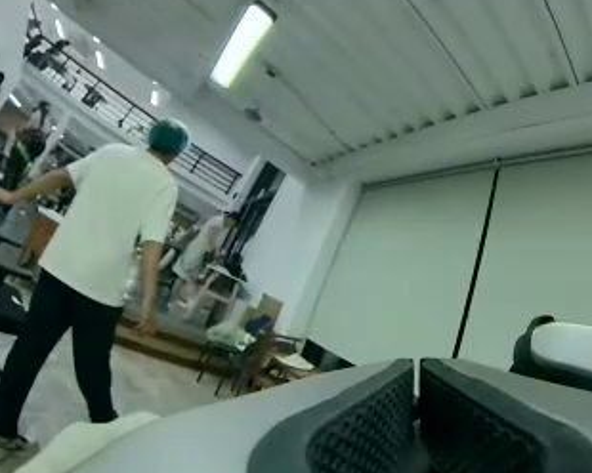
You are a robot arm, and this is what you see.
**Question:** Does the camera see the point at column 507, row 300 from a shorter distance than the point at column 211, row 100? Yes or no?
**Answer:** Yes

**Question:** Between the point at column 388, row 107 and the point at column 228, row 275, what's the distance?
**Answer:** ~2.91 m

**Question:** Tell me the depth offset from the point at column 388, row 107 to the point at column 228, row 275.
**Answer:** ~1.69 m

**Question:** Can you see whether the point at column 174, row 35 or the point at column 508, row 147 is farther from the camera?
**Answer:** The point at column 174, row 35

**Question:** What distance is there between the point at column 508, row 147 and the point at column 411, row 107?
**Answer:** ~0.93 m

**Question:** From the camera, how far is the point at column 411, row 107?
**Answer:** ~2.21 m

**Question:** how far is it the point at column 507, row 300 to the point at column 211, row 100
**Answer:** ~3.92 m

